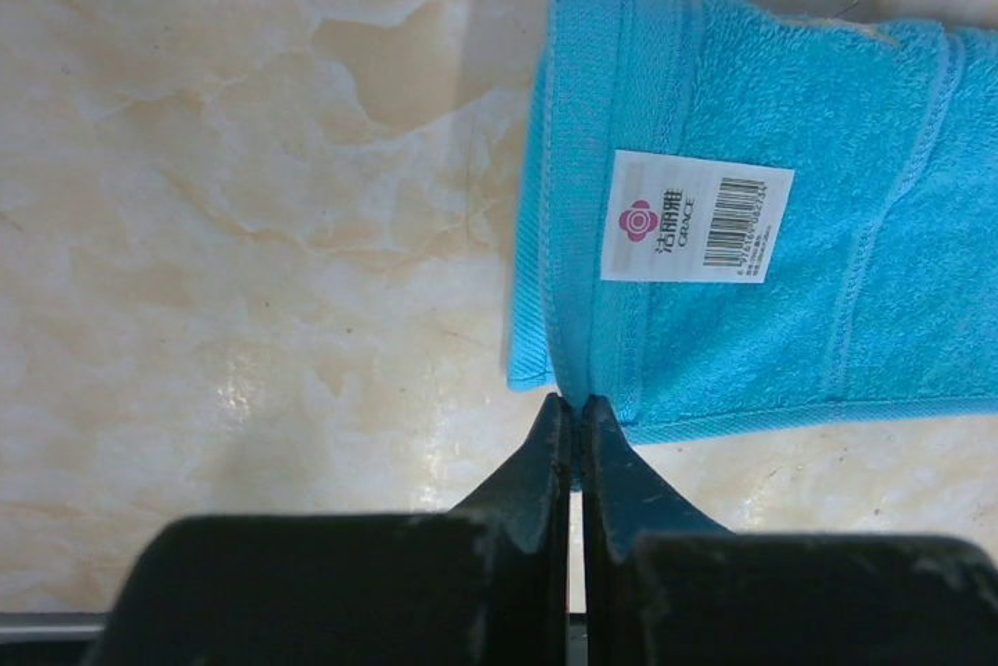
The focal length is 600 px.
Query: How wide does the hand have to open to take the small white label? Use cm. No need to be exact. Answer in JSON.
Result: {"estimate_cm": 3}
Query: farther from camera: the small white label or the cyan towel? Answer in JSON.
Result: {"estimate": "cyan towel"}
